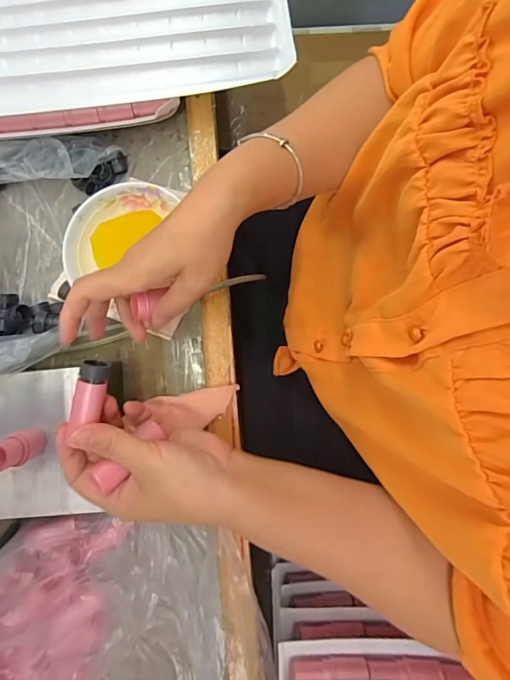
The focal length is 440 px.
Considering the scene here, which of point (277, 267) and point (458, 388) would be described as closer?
point (458, 388)

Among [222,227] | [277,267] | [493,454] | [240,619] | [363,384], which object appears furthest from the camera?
[277,267]

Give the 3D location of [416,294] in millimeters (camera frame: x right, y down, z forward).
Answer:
(91, -32, 263)

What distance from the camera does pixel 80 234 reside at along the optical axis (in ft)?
1.374

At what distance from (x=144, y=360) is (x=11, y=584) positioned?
0.208m

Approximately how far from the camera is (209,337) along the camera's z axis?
42.2cm

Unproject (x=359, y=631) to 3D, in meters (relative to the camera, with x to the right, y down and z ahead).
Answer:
(0.087, 0.244, 0.455)

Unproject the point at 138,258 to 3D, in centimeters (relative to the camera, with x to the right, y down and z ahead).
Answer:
(-8.0, -5.9, 28.4)

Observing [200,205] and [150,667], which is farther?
[150,667]

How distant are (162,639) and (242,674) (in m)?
0.084

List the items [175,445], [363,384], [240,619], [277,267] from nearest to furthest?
[175,445]
[363,384]
[240,619]
[277,267]

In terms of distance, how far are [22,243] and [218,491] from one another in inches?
13.01

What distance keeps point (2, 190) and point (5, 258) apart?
7.7cm

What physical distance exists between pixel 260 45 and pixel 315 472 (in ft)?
1.289

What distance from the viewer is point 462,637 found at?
12.21 inches

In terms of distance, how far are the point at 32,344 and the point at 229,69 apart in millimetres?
320

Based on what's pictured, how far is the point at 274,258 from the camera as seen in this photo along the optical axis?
60.3 centimetres

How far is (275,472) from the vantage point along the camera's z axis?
344 mm

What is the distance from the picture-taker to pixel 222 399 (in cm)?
40.6

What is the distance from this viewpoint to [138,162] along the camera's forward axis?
441 mm

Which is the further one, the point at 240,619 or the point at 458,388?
the point at 240,619

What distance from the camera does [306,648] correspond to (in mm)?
416

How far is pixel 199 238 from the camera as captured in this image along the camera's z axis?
280 millimetres
